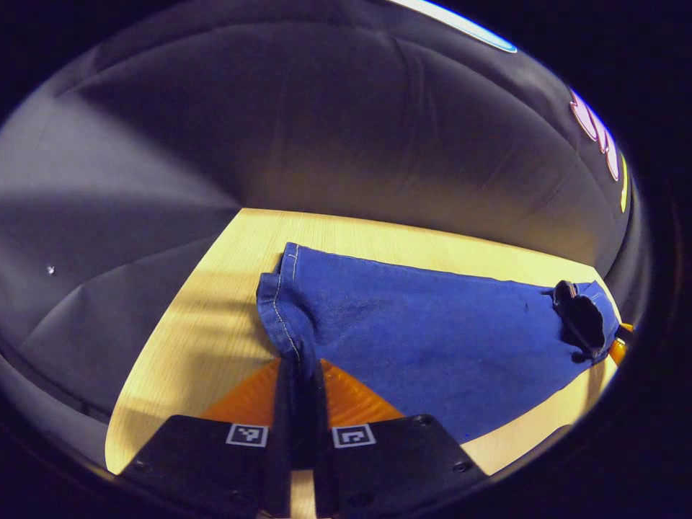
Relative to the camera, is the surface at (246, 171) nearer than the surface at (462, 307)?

No

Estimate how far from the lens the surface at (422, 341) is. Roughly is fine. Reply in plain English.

The depth of the surface at (422, 341) is 161 mm.

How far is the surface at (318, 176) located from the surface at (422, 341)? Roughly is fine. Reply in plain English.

The Euclidean distance from the surface at (318, 176) to the surface at (422, 341) measures 257 mm.

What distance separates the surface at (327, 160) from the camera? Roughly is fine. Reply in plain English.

Seen from the camera, the surface at (327, 160) lies at a depth of 272 mm.

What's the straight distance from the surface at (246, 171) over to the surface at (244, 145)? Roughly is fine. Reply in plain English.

The distance separating the surface at (246, 171) and the surface at (244, 145) is roughly 47 mm.

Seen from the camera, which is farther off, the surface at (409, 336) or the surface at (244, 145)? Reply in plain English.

Given the surface at (409, 336) and the surface at (244, 145), the farther one from the lens is the surface at (244, 145).

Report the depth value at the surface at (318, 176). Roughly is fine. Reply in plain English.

The surface at (318, 176) sits 294 mm from the camera.

